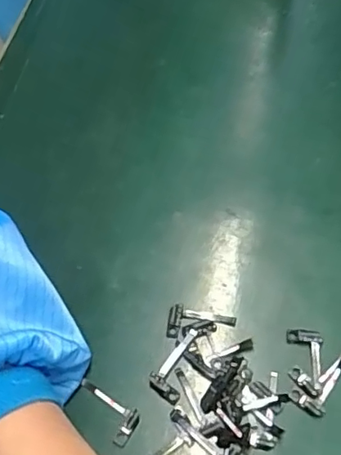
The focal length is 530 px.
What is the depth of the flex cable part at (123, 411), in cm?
26.6
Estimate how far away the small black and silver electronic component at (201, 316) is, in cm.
28.7
